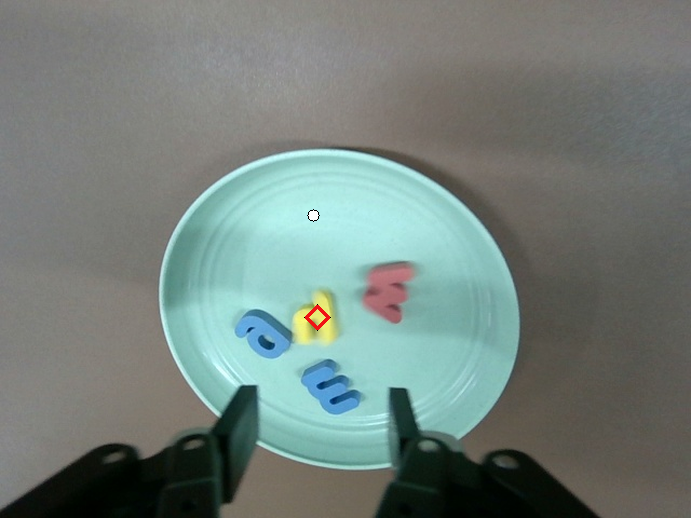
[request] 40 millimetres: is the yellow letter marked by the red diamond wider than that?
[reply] no
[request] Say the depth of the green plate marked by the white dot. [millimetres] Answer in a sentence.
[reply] In camera coordinates, the green plate marked by the white dot has a depth of 228 millimetres.
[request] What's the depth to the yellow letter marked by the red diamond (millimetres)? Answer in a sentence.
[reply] From where the picture was taken, the yellow letter marked by the red diamond is about 247 millimetres away.
